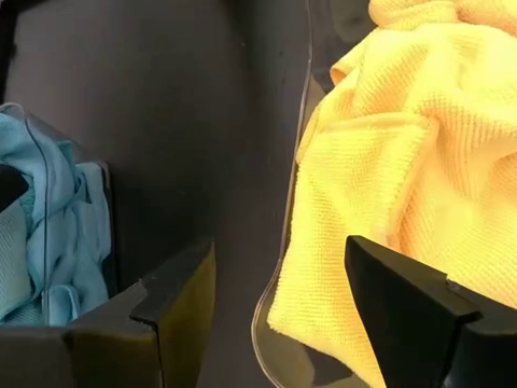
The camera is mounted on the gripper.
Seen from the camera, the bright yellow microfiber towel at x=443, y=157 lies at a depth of fourteen centimetres.
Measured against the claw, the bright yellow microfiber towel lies right.
